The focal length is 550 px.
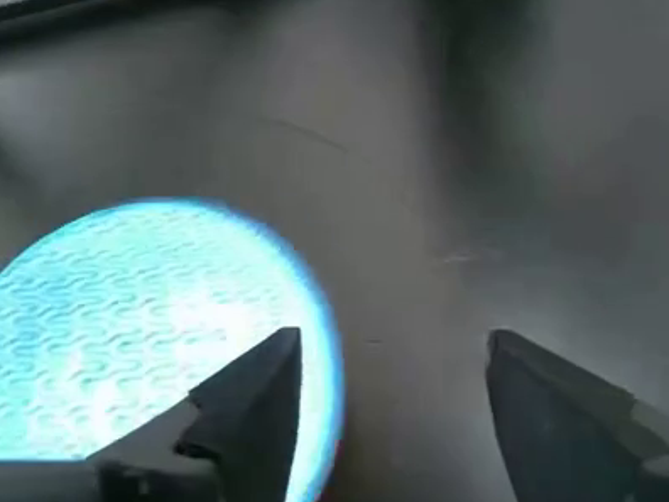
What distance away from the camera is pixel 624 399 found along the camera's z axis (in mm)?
72

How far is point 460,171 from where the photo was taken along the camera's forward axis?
0.820ft

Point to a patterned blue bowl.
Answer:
[132, 342]

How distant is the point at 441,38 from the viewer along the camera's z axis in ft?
0.948

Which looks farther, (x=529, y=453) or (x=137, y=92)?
(x=137, y=92)

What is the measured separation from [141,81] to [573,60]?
0.224 meters

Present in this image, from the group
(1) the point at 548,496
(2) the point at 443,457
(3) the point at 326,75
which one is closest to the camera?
(1) the point at 548,496

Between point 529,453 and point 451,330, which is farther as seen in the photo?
point 451,330

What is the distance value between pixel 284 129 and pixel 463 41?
0.348 feet

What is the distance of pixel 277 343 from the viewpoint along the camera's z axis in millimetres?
95

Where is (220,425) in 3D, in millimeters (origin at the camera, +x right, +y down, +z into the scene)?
(-14, 21, 66)

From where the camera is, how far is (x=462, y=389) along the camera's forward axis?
216 millimetres

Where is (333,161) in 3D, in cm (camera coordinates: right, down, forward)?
(0.0, -4.4, 27.0)

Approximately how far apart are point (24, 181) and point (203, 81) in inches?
4.13

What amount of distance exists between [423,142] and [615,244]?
97 mm

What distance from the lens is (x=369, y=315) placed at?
0.233 m

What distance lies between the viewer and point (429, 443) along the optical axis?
0.206 meters

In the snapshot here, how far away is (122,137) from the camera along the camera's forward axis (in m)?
0.283
